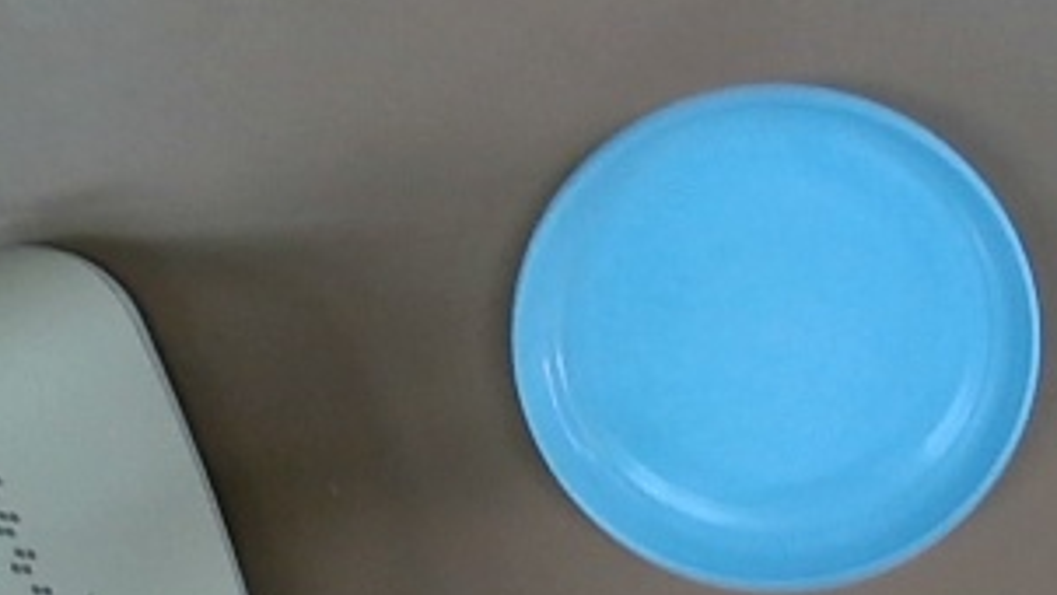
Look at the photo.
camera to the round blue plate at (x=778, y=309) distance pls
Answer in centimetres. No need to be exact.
53 centimetres
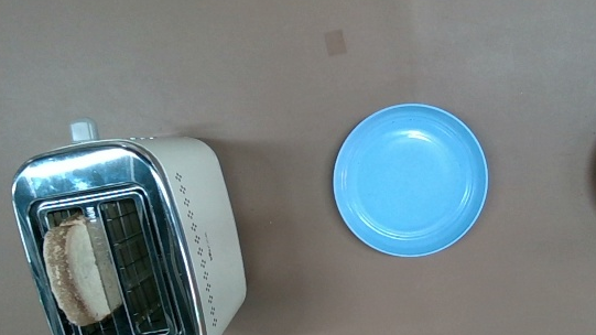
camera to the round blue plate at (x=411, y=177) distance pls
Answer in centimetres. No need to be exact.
57 centimetres
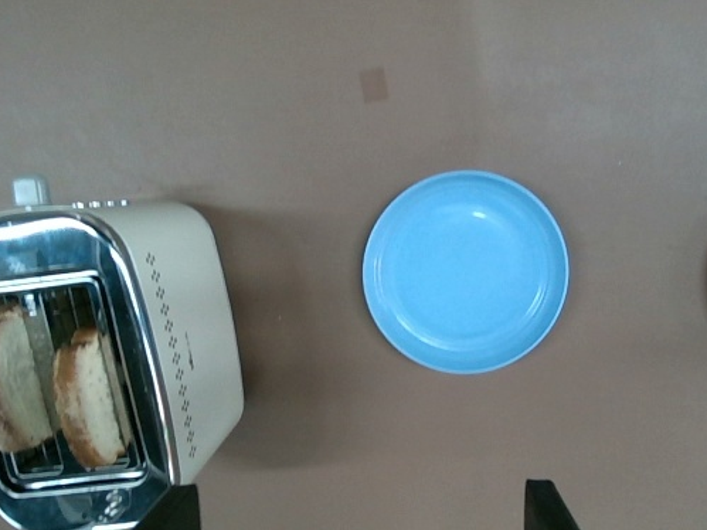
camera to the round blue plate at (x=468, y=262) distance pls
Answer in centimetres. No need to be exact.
55 centimetres
